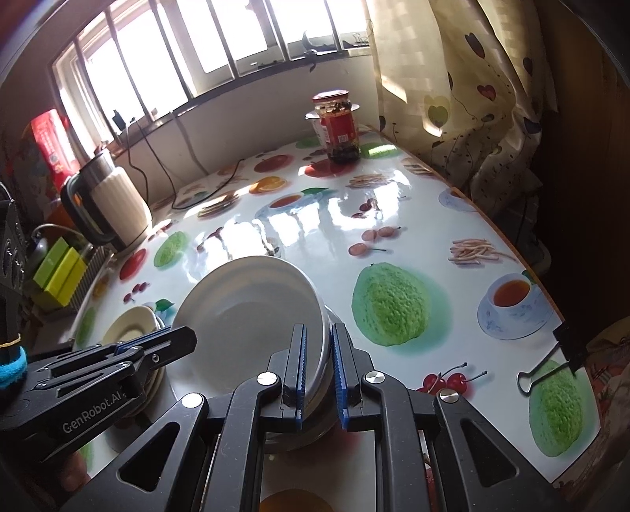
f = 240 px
Input: The grey metal dish at column 315, row 418 and point column 477, row 341: which one is nearer to the camera?
Output: the grey metal dish at column 315, row 418
Input: Which one is closer to the lens, the cream plate at column 130, row 327 or point column 500, row 401, in this image?
Output: point column 500, row 401
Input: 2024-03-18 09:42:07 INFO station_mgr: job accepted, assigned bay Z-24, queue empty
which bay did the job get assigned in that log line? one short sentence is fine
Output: the job was assigned to bay Z-24.
Input: Please estimate how far the grey metal dish at column 315, row 418 lies from the cream plate at column 130, row 327. Round it.
Output: 27 centimetres
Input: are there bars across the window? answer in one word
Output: yes
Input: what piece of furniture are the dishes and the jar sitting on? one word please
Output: table
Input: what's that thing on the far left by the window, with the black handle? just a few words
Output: an electric kettle
